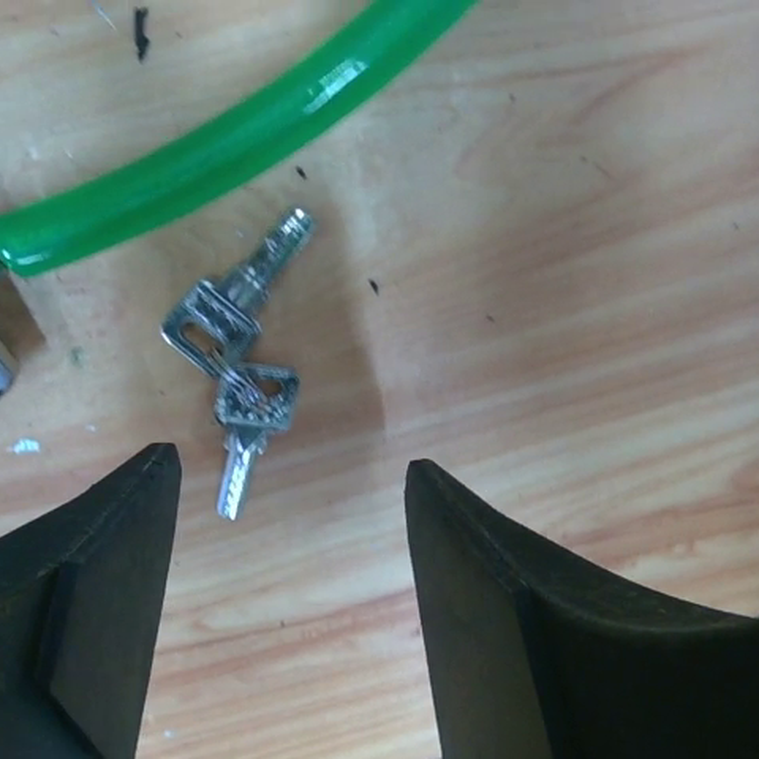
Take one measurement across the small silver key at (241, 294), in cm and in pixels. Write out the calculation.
Physical size: about 4.1 cm
Edge pixels: (186, 357), (311, 218)
Size in the image = sqrt((311 - 186)^2 + (357 - 218)^2) = 187 px
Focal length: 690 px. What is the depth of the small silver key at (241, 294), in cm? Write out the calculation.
Depth = focal length * physical size / size in the image = 690 * 4.1 / 187 = 15.1 cm
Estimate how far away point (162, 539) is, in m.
0.130
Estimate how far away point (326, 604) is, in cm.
18.5
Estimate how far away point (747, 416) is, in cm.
17.9
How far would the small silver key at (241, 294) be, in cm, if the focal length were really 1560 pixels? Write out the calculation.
Depth = focal length * physical size / size in the image = 1560 * 4.1 / 187 = 34.2 cm
